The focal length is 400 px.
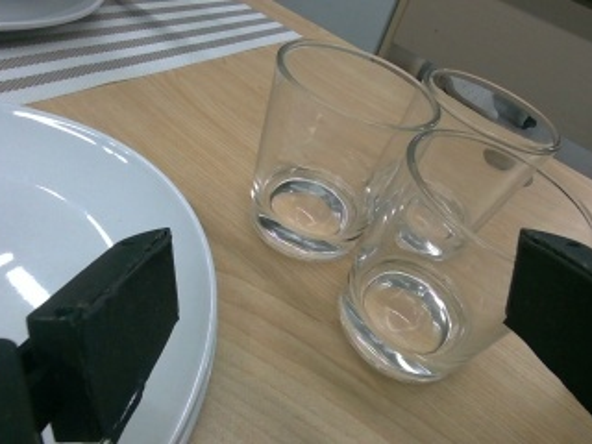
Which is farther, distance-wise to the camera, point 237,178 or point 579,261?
point 237,178

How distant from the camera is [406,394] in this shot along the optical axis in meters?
0.168

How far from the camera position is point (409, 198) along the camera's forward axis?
13.2 centimetres

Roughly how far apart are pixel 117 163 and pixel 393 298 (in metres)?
0.136

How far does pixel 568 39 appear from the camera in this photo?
1.130m

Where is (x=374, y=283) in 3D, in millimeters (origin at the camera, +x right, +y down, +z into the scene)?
(31, 25, 159)

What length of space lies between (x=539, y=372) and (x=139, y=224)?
0.668ft

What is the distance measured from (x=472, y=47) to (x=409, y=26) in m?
0.230

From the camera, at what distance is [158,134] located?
244mm

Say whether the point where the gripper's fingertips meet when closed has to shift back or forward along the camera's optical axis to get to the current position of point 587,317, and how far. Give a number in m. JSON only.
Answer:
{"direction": "back", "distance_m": 0.041}

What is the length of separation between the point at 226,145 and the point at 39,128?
0.331 feet

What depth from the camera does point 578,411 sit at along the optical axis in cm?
18.6

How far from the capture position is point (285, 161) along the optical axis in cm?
17.2

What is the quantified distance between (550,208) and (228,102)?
0.217 metres

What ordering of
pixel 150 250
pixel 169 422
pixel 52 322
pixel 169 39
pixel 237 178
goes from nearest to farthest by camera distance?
pixel 52 322
pixel 150 250
pixel 169 422
pixel 237 178
pixel 169 39

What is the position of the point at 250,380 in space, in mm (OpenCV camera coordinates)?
(-17, 61, 155)

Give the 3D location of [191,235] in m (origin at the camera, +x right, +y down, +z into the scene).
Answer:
(-0.043, 0.006, 0.166)

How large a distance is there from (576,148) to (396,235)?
143.1cm

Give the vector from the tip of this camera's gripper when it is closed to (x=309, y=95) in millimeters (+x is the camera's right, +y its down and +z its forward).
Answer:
(-7, -54, 39)

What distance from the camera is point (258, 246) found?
0.668 ft

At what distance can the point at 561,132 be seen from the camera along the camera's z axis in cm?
125.4

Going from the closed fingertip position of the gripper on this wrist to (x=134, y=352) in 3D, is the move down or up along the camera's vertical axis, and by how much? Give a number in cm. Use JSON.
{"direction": "down", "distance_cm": 1.7}

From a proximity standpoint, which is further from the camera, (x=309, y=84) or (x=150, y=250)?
(x=309, y=84)

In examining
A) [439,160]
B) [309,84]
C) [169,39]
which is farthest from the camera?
[169,39]

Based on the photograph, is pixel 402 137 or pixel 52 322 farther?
pixel 402 137

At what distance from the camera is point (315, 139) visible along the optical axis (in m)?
0.158

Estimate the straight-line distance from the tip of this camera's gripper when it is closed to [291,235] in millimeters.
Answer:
87
